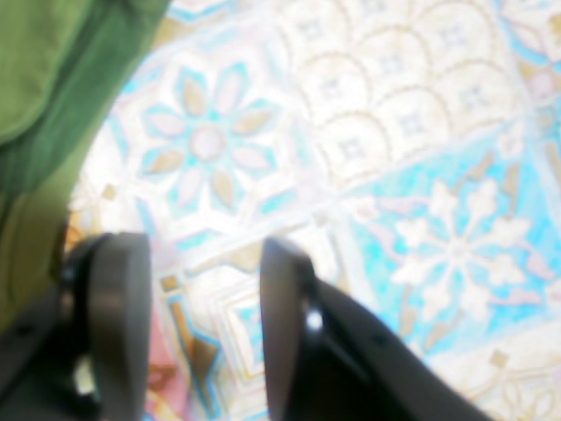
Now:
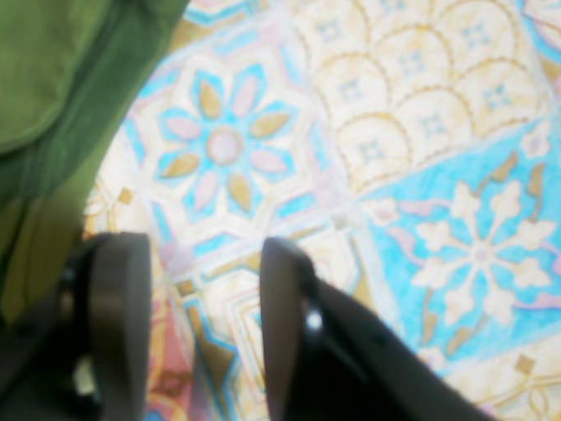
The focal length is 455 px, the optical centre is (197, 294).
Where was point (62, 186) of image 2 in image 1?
[46, 181]
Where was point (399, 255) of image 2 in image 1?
[379, 252]
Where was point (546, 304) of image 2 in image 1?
[520, 300]
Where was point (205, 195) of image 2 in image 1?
[188, 192]
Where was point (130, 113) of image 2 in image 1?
[114, 109]
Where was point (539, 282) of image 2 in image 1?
[513, 278]
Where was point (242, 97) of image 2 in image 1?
[225, 94]
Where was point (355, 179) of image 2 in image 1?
[336, 176]
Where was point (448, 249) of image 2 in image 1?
[427, 246]
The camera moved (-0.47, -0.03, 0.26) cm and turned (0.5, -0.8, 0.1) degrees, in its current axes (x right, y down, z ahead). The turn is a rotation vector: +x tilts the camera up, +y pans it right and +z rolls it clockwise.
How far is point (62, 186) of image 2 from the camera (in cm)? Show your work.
In image 1: (46, 181)
Lens distortion: small
Corrected for the turn = (46, 181) rotated by (-0.5, 0.8, -0.1) degrees = (53, 186)
Disparity in x = 53 - 62 = -9 px, too small to triangulate
Estimated depth ≈ 20.9 cm
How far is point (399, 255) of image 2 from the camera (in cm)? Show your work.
In image 1: (379, 252)
Lens distortion: small
Corrected for the turn = (379, 252) rotated by (-0.5, 0.8, -0.1) degrees = (386, 255)
Disparity in x = 386 - 399 = -13 px
Pixels from centre = 386 - 197 = 189 px
Depth = (focal length · move right - pixels from centre · move ahead) / disparity = (455 · (-0.47) - 189 · 0.26) / (-13) = (-213.85 - 49.14) / (-13) = -262.99 / (-13) = 20.2 cm
